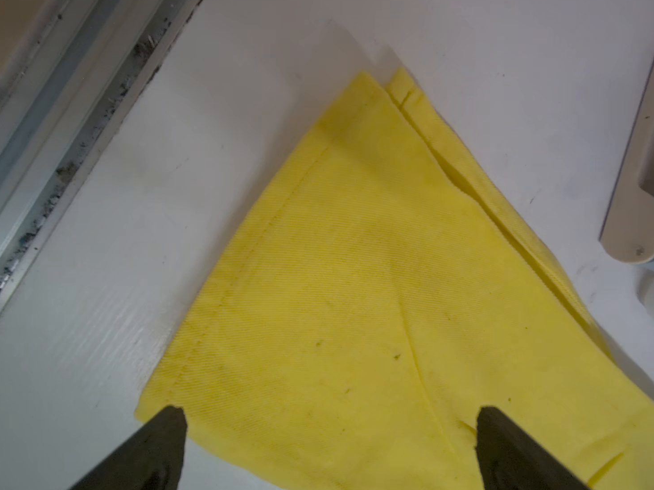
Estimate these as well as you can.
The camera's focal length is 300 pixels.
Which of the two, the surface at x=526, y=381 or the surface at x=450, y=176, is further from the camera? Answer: The surface at x=526, y=381.
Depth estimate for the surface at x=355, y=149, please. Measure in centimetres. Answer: Roughly 16.9cm.
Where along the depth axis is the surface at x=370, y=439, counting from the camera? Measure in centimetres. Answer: Roughly 19.5cm.
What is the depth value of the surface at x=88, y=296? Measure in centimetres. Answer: Roughly 15.4cm.
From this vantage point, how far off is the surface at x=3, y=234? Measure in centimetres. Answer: Roughly 16.2cm.
